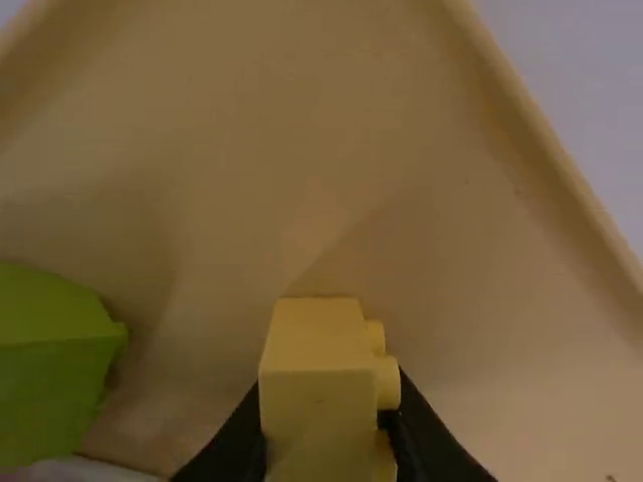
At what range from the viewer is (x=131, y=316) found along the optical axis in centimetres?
9.6

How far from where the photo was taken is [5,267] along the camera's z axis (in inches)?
3.39

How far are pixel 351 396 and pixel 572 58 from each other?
8.8 cm

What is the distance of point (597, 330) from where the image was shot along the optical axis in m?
0.100

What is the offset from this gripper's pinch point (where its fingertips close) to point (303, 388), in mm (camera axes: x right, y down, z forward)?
(-5, -11, -32)

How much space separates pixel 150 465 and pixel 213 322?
0.148ft

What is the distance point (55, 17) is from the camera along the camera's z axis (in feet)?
0.253

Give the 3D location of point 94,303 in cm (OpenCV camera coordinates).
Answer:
(-5.4, 1.4, 9.0)

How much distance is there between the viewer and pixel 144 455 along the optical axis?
10.4 centimetres

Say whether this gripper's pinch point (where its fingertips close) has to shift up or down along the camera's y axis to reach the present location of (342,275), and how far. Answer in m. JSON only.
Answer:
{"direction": "up", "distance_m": 0.027}

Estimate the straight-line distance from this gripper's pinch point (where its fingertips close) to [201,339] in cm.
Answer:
3.5

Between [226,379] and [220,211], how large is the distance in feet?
0.143

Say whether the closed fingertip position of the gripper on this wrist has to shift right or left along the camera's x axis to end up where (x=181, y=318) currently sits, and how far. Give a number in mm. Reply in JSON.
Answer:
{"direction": "left", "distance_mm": 37}

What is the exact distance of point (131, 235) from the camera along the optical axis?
0.301 feet

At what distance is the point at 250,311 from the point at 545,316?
74 millimetres

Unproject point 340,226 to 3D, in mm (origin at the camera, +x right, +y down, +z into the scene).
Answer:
(2, -4, 92)

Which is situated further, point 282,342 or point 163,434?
point 163,434

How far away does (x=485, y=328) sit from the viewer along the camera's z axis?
0.326 ft

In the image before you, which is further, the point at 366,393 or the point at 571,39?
the point at 571,39

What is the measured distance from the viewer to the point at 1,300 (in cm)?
7.4

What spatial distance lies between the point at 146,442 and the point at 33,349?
49 millimetres

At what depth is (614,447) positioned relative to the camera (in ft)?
0.358

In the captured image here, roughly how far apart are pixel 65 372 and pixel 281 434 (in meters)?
0.046

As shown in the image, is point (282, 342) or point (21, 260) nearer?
point (282, 342)

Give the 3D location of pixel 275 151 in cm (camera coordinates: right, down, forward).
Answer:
(-1.2, -2.1, 8.8)
